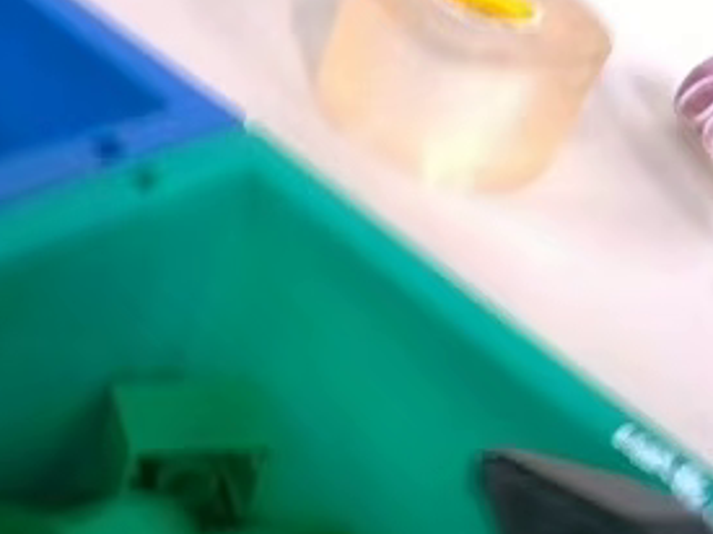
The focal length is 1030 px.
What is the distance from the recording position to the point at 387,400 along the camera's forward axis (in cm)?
21.4

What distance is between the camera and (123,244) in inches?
7.42

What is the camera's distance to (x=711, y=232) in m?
0.45

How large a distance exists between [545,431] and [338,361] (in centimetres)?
4.5

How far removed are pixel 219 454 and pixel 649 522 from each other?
146 mm

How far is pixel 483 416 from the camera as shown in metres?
0.20

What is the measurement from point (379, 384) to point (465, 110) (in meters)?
0.21

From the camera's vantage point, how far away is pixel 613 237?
42.8cm

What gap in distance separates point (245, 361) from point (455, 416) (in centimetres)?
5.0

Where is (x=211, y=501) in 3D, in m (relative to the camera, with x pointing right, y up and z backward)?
(-0.031, -0.050, -0.215)

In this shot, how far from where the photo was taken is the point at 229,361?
23.1 cm

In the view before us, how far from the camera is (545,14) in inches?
17.03

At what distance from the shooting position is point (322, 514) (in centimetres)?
22.3

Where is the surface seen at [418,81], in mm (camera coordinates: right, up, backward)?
(21, 68, -406)

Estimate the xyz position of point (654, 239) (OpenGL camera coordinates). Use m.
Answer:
(0.116, 0.009, -0.436)

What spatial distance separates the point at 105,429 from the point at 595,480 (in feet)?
0.48

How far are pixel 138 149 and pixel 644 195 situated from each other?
1.001ft

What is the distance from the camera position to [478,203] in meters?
0.42
